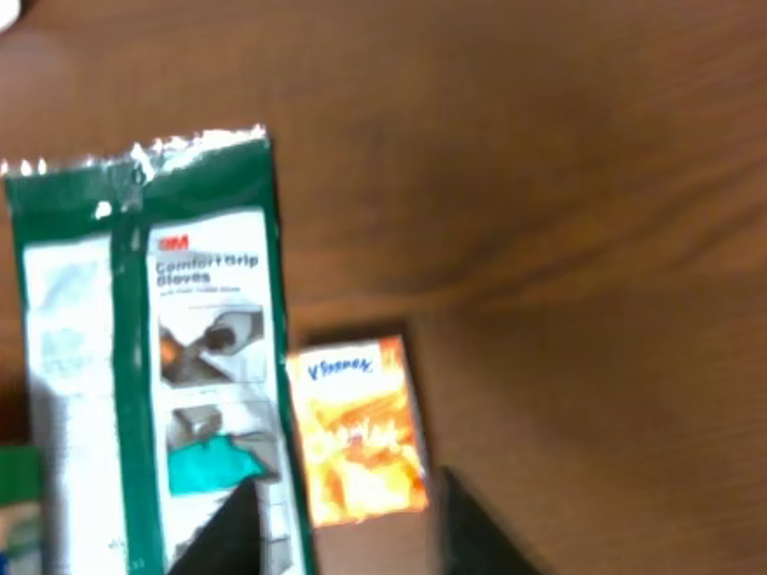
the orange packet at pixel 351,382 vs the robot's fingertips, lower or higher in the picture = Higher.
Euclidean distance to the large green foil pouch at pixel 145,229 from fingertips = 231 mm.
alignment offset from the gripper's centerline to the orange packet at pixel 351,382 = Right 6 mm; down 58 mm.
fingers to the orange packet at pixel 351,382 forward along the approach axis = 137 mm.
